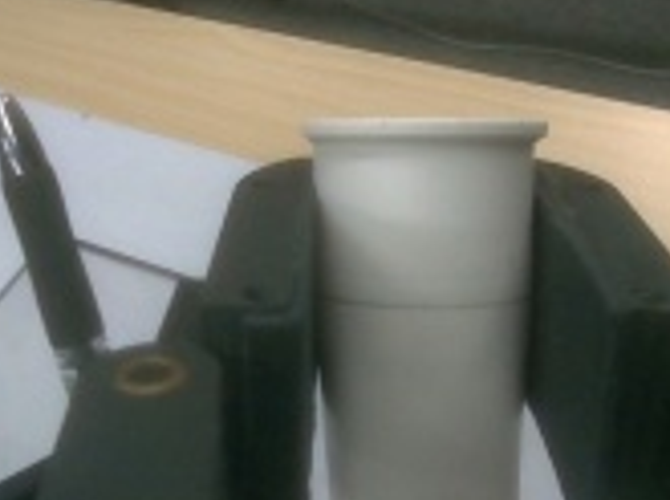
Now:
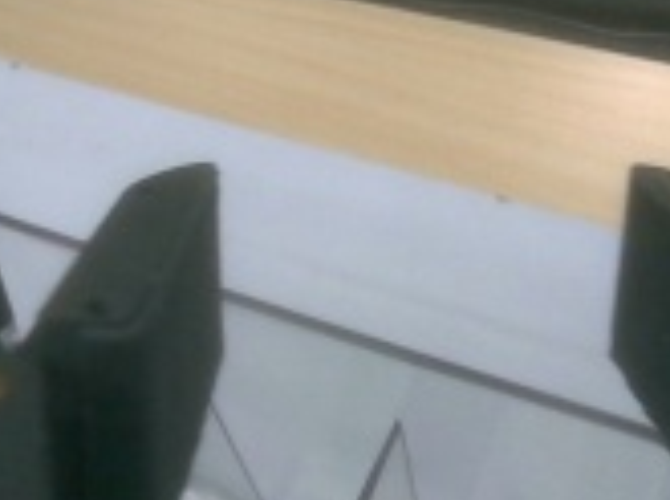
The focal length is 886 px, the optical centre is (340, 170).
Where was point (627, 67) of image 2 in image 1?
[634, 114]
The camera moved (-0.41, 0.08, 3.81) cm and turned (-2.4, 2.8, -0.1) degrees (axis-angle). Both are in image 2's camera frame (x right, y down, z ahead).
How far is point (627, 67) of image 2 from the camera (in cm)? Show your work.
In image 1: (634, 114)
Lens distortion: small
With the camera's turn undone = (634, 114) rotated by (2.4, -2.8, 0.1) degrees = (588, 78)
Shift in x = 588 - 627 = -39 px
Pixels from centre = 588 - 340 = 248 px
Depth = (focal length * move right - pixels from centre * move ahead) / shift = (886 * (-0.41) - 248 * 3.81) / (-39) = (-363.26 - 944.88) / (-39) = -1308.14 / (-39) = 33.5 cm
